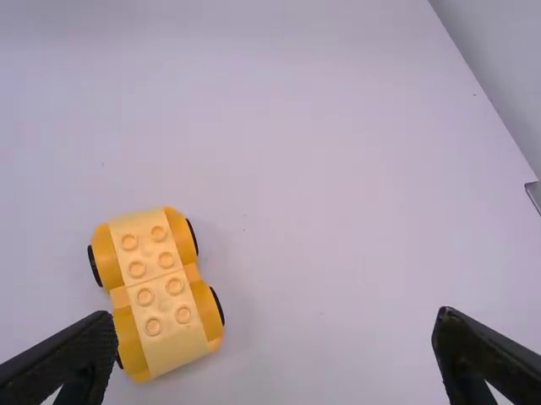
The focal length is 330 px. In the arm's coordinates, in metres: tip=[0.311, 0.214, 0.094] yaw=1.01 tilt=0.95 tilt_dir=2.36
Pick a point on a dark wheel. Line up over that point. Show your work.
Dark wheel: pixel (89, 249)
Spot straight below the gripper: (215, 352)
Offset right in the picture ~ -0.080 m
Offset up in the picture ~ 0.052 m
Picture right, in the arm's axes = (cos(yaw), sin(yaw)) = (cos(1.01), sin(1.01)) = (0.532, 0.847)
Picture up, in the arm's axes = (-sin(yaw), cos(yaw)) = (-0.847, 0.532)
Move = offset right * picture right + offset up * picture up = -0.080 * (0.532, 0.847) + 0.052 * (-0.847, 0.532) = (-0.087, -0.040) m
Target = tip + move = (0.311, 0.214) + (-0.087, -0.040) = (0.224, 0.174) m
Distance to move = sqrt((-0.087)**2 + (-0.040)**2) = 0.096 m
Already lined up (within 0.02 m)? 0.096 >= 0.02, so no
